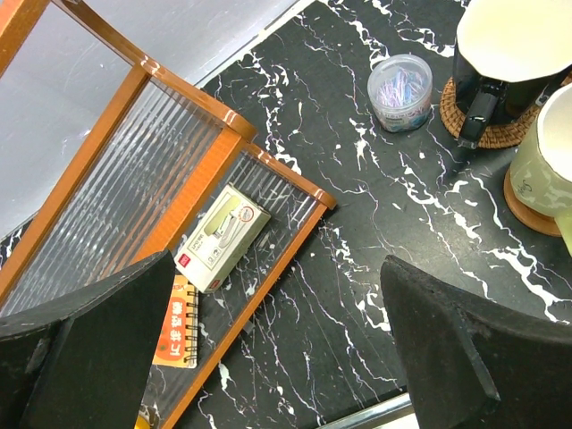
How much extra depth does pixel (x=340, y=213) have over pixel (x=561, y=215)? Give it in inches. approximately 5.1 inches
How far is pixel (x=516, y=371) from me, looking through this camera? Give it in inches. approximately 2.5 inches
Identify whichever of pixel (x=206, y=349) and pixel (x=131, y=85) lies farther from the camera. pixel (x=206, y=349)
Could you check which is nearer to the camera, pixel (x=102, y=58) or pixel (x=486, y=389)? pixel (x=486, y=389)
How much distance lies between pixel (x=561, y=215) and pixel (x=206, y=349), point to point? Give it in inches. approximately 14.3 inches
